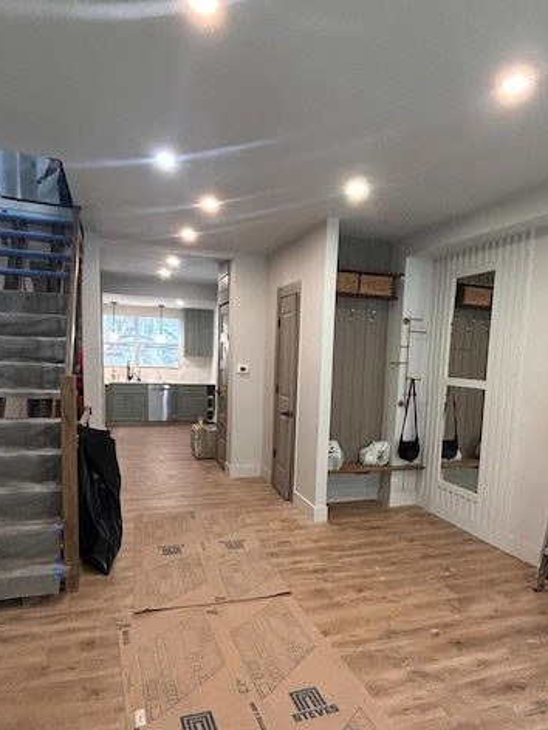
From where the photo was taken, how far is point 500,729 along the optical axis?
1.85m

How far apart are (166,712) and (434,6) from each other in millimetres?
2818

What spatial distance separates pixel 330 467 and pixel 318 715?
2.80m

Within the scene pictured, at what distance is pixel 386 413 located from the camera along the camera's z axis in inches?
202

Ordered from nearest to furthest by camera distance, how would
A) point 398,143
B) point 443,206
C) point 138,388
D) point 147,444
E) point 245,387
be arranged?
point 398,143, point 443,206, point 245,387, point 147,444, point 138,388

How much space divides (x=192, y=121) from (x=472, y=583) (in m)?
3.27

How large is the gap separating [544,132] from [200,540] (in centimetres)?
350

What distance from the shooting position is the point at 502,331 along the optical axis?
4.05 metres

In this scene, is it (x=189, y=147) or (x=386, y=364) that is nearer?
(x=189, y=147)

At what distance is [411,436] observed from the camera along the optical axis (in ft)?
16.4

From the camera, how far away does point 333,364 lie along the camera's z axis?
495 cm

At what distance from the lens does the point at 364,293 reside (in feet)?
16.1

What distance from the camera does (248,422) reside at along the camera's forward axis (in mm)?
6138

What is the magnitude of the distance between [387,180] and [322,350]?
1.48 meters

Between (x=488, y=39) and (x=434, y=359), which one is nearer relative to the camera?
(x=488, y=39)

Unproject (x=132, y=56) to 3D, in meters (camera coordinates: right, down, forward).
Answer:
(-0.55, -1.20, 2.25)

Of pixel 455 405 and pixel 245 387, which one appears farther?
pixel 245 387

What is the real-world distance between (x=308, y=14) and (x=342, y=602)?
2.88 metres

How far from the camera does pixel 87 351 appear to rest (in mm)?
5530

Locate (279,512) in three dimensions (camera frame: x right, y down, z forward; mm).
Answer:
(73, 1453, 4684)

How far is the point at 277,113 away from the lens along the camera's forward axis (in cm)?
262

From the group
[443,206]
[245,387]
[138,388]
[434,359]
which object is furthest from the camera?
[138,388]

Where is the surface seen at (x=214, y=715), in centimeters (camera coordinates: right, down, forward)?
(-24, 148, 197)
